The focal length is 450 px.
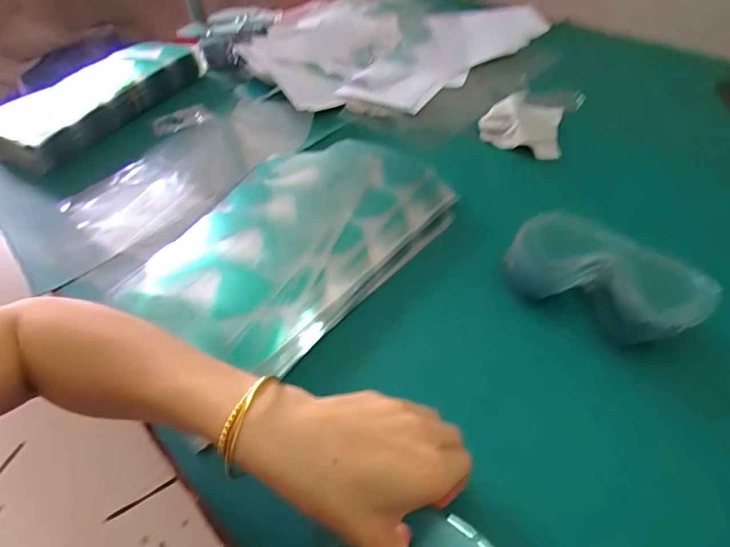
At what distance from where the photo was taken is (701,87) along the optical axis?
2.071 feet

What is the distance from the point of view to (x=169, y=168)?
0.569m

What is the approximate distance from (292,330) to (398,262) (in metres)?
0.126

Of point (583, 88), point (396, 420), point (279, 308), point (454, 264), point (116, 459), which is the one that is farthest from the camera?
point (116, 459)

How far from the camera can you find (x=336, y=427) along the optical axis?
243 millimetres

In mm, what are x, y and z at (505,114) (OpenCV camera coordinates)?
(180, -203, 573)

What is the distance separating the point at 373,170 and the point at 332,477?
36.0cm

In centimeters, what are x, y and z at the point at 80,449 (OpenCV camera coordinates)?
(-65.4, 40.3, 103.0)

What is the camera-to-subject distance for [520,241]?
0.406 m

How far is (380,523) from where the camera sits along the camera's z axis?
0.798ft

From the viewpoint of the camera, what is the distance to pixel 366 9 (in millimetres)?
906

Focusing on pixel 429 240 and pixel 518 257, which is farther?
pixel 429 240

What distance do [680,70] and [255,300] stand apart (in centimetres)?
65.4

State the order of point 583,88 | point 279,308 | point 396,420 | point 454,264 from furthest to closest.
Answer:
point 583,88 > point 454,264 > point 279,308 > point 396,420

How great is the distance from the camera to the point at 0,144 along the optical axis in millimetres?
578

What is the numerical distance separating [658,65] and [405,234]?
470mm

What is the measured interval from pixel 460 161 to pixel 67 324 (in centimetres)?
42.0

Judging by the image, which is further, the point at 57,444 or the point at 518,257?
the point at 57,444

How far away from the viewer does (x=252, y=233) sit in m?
0.460

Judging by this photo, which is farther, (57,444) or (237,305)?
(57,444)

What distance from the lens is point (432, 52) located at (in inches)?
29.43

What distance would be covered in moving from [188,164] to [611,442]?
572 mm

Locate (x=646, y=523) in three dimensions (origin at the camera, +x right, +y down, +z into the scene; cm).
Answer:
(25.8, 22.9, 41.1)
